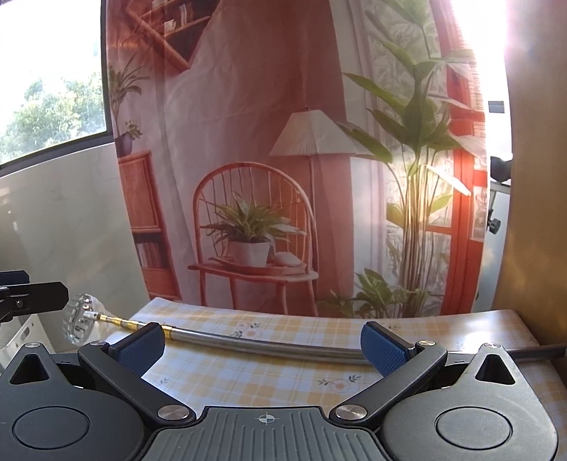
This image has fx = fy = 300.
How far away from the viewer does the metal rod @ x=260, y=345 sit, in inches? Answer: 20.1 inches
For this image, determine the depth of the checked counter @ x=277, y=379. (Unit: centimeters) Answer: 45.5 centimeters
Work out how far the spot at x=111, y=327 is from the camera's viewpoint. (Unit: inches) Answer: 24.9 inches
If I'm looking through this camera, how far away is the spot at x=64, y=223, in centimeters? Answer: 114.1 centimeters
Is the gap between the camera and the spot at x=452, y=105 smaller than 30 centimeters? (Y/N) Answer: N
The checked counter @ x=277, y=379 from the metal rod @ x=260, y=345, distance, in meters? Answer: 0.076 meters
